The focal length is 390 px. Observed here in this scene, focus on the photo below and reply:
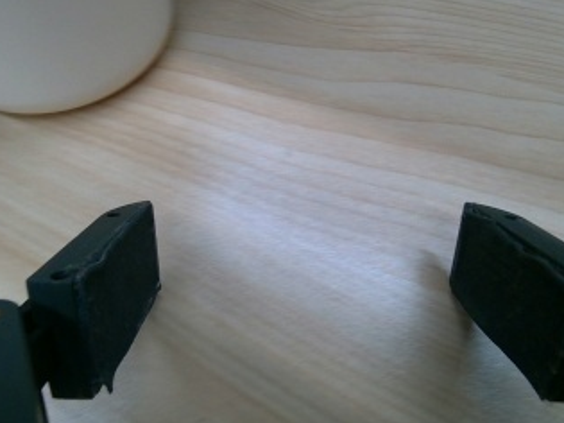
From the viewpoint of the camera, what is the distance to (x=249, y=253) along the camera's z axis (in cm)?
10.9

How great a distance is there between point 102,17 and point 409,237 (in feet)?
0.353

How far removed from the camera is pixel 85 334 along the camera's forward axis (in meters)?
0.061

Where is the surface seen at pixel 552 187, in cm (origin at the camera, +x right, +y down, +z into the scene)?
(8.2, -0.7, 11.9)

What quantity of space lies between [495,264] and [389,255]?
0.033 metres

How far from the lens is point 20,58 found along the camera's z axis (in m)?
0.107

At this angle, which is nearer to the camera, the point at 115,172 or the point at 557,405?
the point at 557,405

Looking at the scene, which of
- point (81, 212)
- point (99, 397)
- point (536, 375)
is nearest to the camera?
point (536, 375)

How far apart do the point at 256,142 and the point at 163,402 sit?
0.259ft

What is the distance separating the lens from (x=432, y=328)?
0.327ft

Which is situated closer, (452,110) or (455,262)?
(455,262)

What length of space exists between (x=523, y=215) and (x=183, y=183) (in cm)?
10.2

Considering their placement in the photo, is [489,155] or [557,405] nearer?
[557,405]

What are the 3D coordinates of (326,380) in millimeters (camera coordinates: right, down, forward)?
(11, 41, 94)

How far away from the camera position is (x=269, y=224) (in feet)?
0.371

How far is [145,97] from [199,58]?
26mm

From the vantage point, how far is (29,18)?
0.098m

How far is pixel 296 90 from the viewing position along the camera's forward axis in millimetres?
137

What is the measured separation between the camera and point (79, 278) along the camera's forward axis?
59 millimetres

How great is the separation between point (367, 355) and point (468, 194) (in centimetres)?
5.8

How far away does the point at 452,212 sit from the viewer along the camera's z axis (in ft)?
0.378

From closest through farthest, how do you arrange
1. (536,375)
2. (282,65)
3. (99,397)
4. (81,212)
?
(536,375) < (99,397) < (81,212) < (282,65)

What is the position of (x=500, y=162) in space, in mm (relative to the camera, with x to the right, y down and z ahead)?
(69, -15, 123)
